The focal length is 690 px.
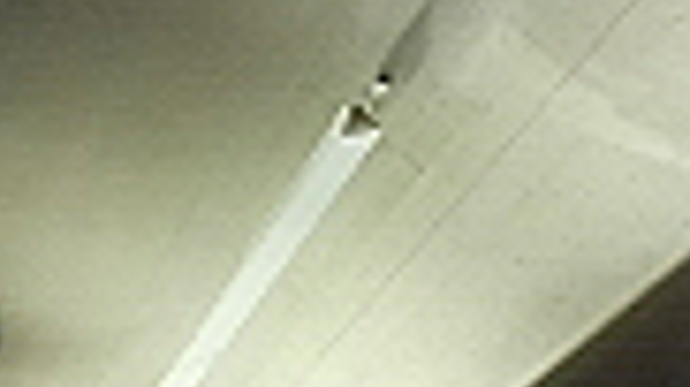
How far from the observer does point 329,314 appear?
936 millimetres

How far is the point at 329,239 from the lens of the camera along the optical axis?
0.875 m

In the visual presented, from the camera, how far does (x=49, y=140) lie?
0.265 metres

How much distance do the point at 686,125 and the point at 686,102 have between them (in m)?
0.024

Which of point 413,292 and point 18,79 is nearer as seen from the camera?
point 18,79

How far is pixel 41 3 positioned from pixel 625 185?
2.203 ft

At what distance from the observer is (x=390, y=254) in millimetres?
871

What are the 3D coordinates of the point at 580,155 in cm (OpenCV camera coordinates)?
(26.4, -4.3, 75.8)

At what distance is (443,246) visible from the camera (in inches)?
33.42

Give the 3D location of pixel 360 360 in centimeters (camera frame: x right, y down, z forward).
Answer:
(2.2, 23.6, 95.7)

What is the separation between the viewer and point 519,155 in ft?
2.563

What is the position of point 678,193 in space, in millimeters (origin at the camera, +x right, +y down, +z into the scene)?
(371, 0, 740)

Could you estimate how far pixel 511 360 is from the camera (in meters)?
0.869

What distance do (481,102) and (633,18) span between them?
0.178 meters

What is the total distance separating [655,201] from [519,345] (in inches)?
9.86

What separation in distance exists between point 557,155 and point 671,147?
4.73 inches

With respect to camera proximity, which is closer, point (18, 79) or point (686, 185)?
point (18, 79)

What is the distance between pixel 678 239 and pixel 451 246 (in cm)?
26.4

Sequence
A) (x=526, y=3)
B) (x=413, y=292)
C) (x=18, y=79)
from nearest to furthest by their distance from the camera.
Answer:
(x=18, y=79) → (x=526, y=3) → (x=413, y=292)

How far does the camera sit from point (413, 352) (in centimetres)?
92.1

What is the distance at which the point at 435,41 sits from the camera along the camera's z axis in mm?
758

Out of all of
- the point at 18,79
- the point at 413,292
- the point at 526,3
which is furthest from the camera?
the point at 413,292

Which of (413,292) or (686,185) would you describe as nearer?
(686,185)
